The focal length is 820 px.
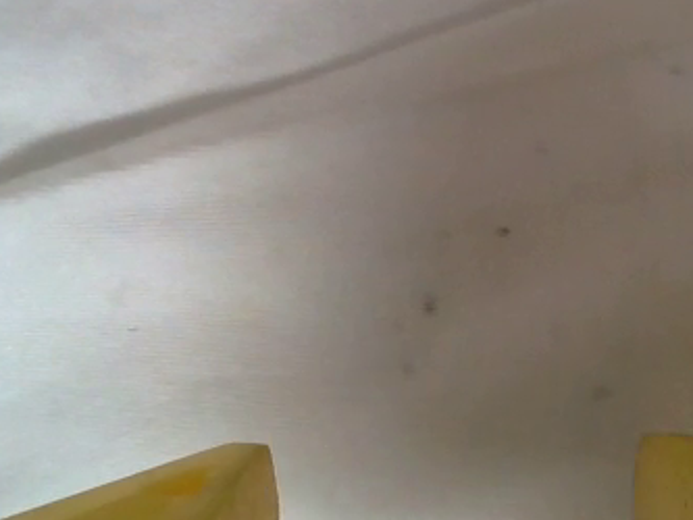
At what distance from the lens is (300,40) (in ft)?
0.41

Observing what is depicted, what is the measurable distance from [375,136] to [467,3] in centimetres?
2.3

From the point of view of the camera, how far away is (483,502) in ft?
0.38

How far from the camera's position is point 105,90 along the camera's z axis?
0.464ft

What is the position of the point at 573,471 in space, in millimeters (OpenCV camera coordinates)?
(31, 28, 111)

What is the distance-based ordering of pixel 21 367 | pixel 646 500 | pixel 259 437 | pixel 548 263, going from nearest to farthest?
pixel 646 500 < pixel 548 263 < pixel 259 437 < pixel 21 367

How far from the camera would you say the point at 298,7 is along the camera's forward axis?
0.12 m

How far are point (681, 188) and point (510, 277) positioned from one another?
26 millimetres

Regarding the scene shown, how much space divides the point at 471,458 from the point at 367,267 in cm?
3.1

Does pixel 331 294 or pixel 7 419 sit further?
pixel 7 419

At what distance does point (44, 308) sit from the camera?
15.0 cm

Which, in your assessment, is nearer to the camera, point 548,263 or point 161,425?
point 548,263

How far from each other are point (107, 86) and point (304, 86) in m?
0.04

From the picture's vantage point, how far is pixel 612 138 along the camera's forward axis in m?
0.10

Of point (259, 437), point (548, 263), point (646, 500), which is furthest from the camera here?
point (259, 437)

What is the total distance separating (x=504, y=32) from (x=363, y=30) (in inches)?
0.86

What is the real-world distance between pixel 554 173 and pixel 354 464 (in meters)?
0.05

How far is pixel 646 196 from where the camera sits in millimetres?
104

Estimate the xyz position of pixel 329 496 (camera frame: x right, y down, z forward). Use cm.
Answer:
(-0.2, 3.5, 12.7)

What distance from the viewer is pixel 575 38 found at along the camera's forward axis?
106mm

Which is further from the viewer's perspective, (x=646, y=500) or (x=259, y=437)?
(x=259, y=437)

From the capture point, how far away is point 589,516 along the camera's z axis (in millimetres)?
111

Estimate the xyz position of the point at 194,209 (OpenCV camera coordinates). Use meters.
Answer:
(-0.024, -0.008, 0.135)
